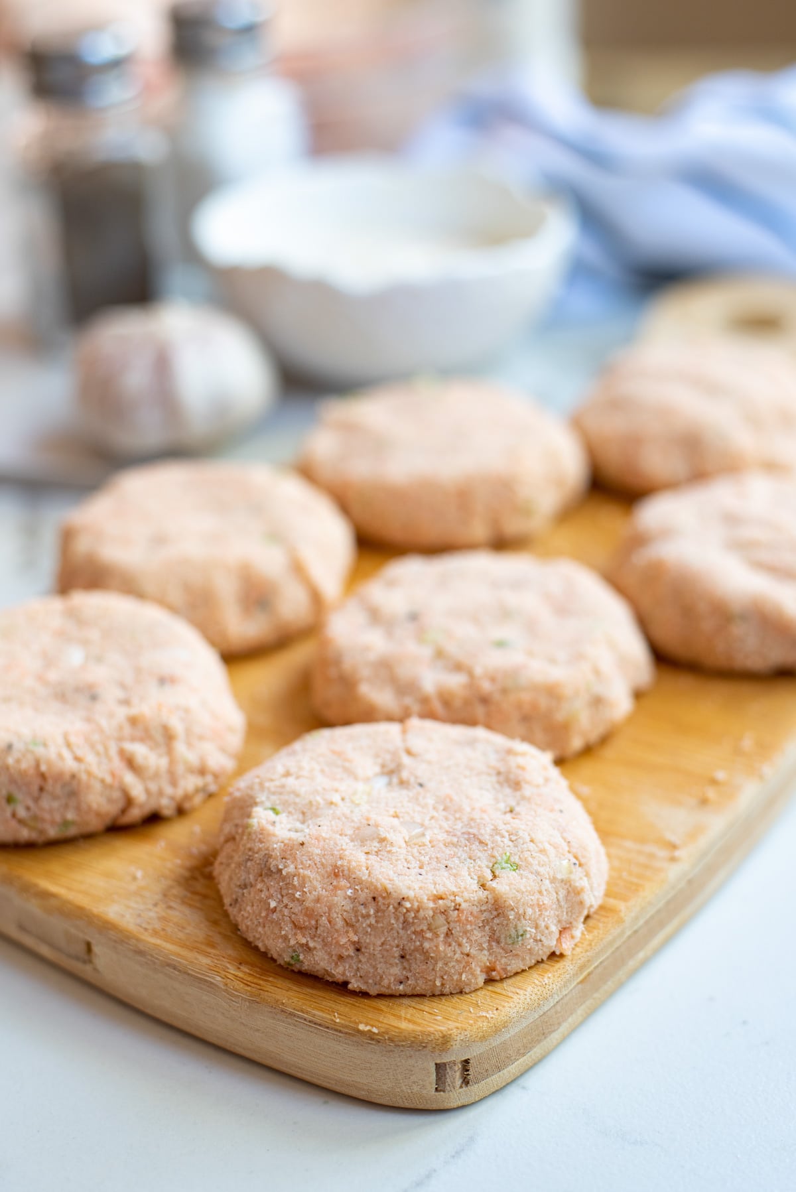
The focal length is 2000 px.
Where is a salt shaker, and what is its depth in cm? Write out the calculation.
Location: (88, 180)
Edge pixels: (88, 30), (88, 316)
Span in pixels = 316 - 30 = 286 px
Actual span ≈ 9.4 cm
Depth = focal length × actual span / span in pixels = 2000 × 9.4 / 286 = 65.7 cm
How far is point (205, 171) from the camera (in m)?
0.703
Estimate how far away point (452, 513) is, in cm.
54.6
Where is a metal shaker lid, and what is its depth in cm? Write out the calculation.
Location: (85, 66)
Edge pixels: (29, 66), (134, 66)
Span in pixels = 134 - 29 = 105 px
Actual span ≈ 3.3 cm
Depth = focal length × actual span / span in pixels = 2000 × 3.3 / 105 = 62.9 cm
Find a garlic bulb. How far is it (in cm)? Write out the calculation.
Location: (168, 379)
Edge pixels: (77, 387), (275, 369)
Span in pixels = √((275 - 77)² + (387 - 369)²) = 199 px
Actual span ≈ 5.9 cm
Depth = focal length × actual span / span in pixels = 2000 × 5.9 / 199 = 59.3 cm
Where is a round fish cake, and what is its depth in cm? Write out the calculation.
Location: (409, 856)
Edge pixels: (219, 852), (605, 863)
Span in pixels = √((605 - 219)² + (863 - 852)²) = 386 px
Actual span ≈ 8.3 cm
Depth = focal length × actual span / span in pixels = 2000 × 8.3 / 386 = 43.0 cm
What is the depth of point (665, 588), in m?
0.505
